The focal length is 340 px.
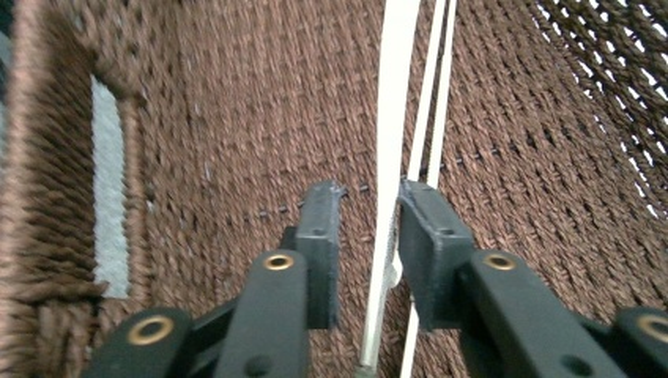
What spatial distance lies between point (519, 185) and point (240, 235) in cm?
16.4

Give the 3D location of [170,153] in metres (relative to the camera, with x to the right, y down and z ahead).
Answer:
(-0.082, -0.018, 0.171)

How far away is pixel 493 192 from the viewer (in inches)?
7.81

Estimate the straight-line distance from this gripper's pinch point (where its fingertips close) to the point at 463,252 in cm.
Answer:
4.3

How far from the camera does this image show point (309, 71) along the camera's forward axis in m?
0.231

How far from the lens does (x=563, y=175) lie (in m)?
0.201

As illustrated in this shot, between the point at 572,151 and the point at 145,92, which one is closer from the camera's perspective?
the point at 145,92

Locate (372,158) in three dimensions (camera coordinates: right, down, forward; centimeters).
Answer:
(2.3, -1.9, 20.8)

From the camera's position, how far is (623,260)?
0.183 meters

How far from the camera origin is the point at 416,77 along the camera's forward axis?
226mm

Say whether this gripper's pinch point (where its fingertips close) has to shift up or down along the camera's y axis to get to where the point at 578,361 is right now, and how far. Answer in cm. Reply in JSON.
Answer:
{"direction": "down", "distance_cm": 1.7}

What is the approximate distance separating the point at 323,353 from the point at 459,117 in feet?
0.525

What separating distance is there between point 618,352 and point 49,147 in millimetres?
132

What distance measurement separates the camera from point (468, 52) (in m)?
0.233

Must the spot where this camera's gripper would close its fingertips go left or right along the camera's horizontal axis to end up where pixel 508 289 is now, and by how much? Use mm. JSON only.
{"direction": "right", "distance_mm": 23}

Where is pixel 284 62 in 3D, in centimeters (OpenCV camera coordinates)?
(-3.4, -8.7, 23.4)

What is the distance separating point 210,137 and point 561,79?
0.759ft

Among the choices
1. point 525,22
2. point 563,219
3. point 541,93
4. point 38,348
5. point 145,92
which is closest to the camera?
point 38,348

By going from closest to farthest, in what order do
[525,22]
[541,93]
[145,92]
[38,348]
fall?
[38,348], [145,92], [541,93], [525,22]

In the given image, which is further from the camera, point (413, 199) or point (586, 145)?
point (586, 145)

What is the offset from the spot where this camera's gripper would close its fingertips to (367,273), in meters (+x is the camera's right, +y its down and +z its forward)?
(0.009, 0.038, 0.072)

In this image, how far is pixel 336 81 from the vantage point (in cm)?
22.8

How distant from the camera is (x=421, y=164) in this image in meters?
0.206

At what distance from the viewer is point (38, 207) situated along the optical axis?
0.263 ft

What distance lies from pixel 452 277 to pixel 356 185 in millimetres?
128

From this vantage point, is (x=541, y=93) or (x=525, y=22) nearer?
(x=541, y=93)

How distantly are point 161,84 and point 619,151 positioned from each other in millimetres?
267
